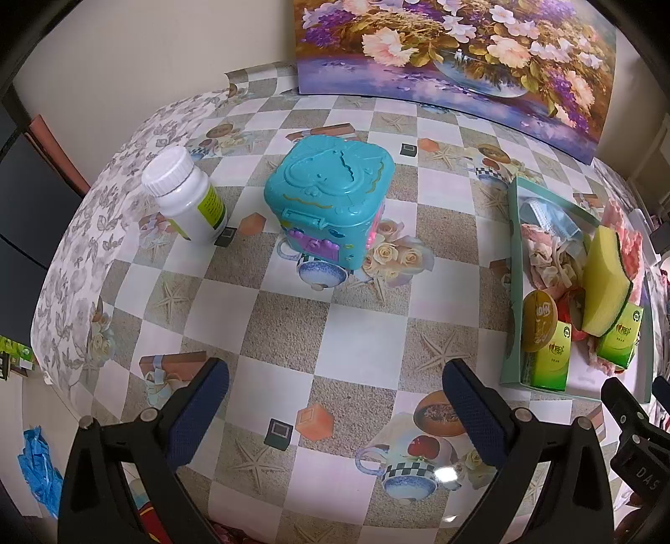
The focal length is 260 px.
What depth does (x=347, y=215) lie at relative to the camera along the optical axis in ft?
0.50

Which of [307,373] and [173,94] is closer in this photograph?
[307,373]

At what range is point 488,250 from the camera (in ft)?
0.74

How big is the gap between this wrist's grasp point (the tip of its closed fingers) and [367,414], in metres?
0.09

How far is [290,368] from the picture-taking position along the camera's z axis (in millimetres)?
200

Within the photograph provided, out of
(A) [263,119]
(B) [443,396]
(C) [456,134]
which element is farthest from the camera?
(A) [263,119]

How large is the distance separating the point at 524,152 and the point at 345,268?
35.7 cm

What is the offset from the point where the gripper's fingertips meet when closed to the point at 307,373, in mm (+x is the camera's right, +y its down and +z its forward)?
(-21, 34, 67)

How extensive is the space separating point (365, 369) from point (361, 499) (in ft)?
0.37

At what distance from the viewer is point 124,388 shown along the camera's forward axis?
19.9 centimetres

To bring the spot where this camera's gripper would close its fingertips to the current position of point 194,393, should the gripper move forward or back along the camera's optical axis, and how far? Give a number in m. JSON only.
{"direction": "back", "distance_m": 0.058}

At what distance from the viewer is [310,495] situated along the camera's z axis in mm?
157

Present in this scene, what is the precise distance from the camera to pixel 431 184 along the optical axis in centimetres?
26.1

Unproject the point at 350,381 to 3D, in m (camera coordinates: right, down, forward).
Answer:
(0.013, 0.074, 0.193)

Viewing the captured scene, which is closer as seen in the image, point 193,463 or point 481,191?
point 193,463

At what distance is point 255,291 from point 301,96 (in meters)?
0.38

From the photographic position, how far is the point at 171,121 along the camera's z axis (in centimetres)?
40.8

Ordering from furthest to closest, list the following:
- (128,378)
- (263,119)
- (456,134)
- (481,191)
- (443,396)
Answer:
(263,119)
(456,134)
(481,191)
(128,378)
(443,396)

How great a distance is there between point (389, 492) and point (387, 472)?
20 mm

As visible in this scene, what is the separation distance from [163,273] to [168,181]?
4.75 inches

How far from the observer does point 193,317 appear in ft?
0.73

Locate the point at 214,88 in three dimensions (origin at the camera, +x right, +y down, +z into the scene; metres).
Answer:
(-0.291, -0.486, 0.436)

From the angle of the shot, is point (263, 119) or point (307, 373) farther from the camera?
point (263, 119)

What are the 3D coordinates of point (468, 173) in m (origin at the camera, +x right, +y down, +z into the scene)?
(0.167, -0.141, 0.265)

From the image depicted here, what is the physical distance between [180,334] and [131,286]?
0.11 meters

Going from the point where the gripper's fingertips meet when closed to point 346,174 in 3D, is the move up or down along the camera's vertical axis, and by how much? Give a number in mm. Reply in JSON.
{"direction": "up", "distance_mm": 109}

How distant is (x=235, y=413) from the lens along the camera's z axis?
188 millimetres
